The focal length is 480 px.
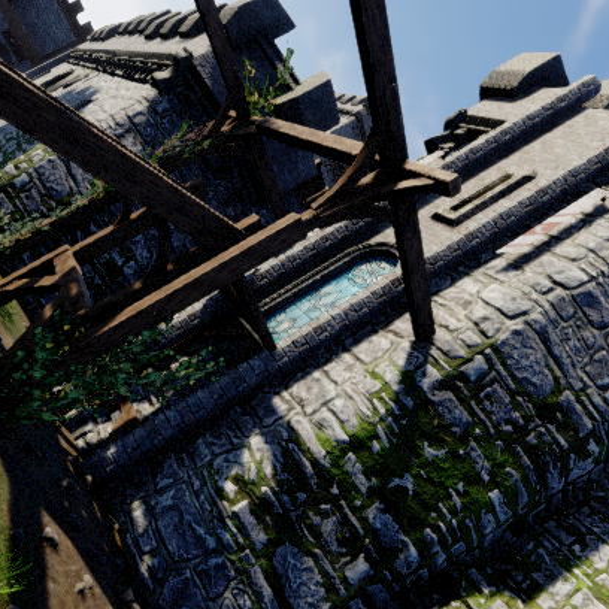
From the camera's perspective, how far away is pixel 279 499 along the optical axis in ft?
26.3

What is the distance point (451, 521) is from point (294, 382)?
3.82 m

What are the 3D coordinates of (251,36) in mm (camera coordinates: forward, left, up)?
(16042, 1751, 8355)

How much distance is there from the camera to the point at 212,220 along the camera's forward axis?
7684 mm

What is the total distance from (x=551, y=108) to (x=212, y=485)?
1353 centimetres

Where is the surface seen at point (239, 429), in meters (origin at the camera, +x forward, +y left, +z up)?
(9.05, 1.28, -2.45)

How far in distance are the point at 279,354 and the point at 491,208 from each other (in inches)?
258

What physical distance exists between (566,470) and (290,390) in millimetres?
5348

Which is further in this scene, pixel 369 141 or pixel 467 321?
pixel 467 321

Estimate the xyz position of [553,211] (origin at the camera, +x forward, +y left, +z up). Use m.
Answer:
(11.60, -5.52, 2.02)

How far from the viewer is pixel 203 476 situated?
8367 millimetres

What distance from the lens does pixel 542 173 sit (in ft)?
42.2

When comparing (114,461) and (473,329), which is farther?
(473,329)

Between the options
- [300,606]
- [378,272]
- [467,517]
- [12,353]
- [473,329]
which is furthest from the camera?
[378,272]

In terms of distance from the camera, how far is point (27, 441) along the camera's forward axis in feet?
20.7

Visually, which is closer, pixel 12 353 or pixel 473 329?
pixel 12 353

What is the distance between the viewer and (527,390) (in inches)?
361

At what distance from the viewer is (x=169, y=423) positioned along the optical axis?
29.5 ft

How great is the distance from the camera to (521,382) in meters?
9.18

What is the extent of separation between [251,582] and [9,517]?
14.6 ft

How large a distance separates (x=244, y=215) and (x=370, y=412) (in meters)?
10.7

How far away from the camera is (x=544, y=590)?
8553 millimetres

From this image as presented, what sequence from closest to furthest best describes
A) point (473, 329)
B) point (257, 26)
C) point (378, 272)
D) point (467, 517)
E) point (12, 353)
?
point (12, 353) < point (467, 517) < point (473, 329) < point (378, 272) < point (257, 26)
